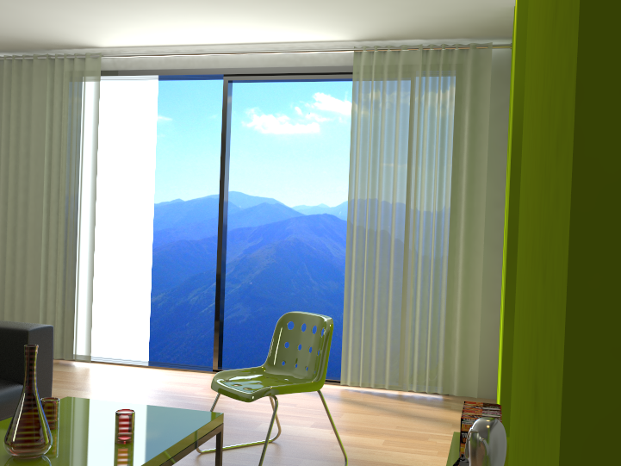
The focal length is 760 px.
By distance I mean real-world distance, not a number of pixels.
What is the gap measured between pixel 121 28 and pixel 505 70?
112 inches

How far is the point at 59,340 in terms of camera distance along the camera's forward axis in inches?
252

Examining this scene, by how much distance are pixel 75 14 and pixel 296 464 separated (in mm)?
3425

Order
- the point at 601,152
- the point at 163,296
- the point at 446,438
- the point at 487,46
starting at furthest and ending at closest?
the point at 163,296
the point at 487,46
the point at 446,438
the point at 601,152

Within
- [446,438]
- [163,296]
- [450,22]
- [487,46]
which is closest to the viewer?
[446,438]

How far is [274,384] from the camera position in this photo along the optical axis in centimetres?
387

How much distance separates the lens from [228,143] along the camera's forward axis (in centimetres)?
628

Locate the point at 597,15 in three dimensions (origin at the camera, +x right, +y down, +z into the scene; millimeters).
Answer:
(155, -117, 419)

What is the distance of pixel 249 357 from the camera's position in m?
12.4

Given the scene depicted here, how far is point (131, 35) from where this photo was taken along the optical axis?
585 cm

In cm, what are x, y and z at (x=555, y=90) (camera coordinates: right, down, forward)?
(19, -11, 59)

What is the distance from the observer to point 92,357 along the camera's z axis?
21.6 feet

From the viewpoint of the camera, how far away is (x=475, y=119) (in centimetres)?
559

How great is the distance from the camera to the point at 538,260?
720 mm

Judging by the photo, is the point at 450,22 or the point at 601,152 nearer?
the point at 601,152

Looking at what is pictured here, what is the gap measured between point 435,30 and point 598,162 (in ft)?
17.2

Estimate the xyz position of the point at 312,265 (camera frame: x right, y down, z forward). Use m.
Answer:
(0.03, 0.53, 12.33)

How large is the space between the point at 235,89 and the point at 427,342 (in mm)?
7689

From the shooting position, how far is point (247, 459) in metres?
3.93

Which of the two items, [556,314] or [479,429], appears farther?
[479,429]

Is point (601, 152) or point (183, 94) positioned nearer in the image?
point (601, 152)

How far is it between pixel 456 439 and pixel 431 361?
8.46 feet

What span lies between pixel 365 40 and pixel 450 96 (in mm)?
760
